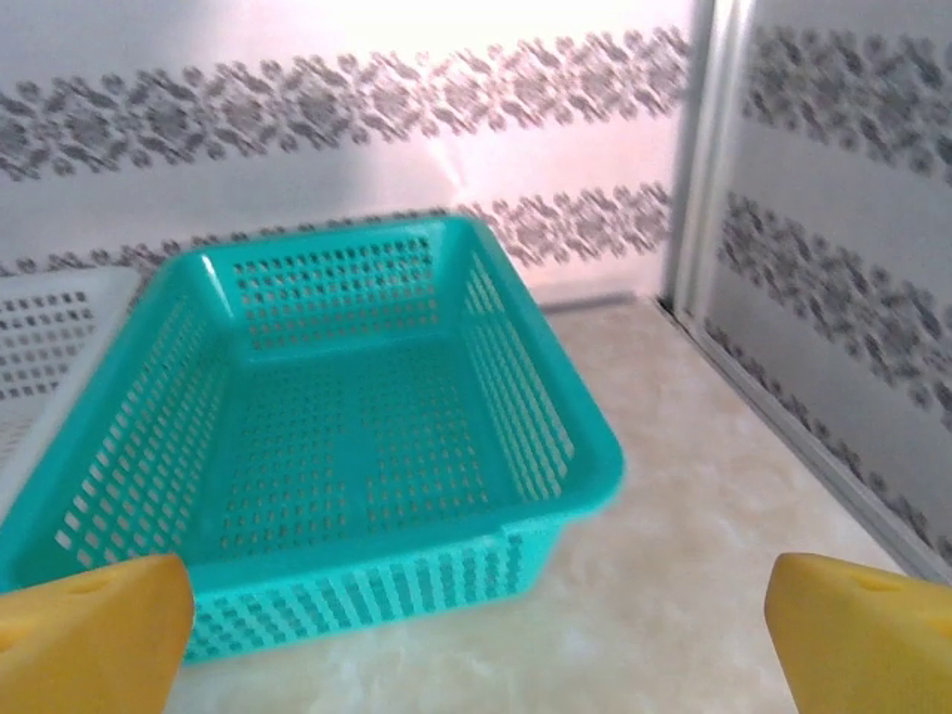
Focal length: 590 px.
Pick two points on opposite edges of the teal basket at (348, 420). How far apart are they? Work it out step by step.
Real span ≈ 26.1 cm
Opposite edges: (21, 493), (577, 377)
Span in the image = √((577 - 21)² + (493 - 377)²) = 568 px
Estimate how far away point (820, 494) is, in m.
0.363
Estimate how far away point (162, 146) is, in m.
0.471
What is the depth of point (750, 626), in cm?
29.5
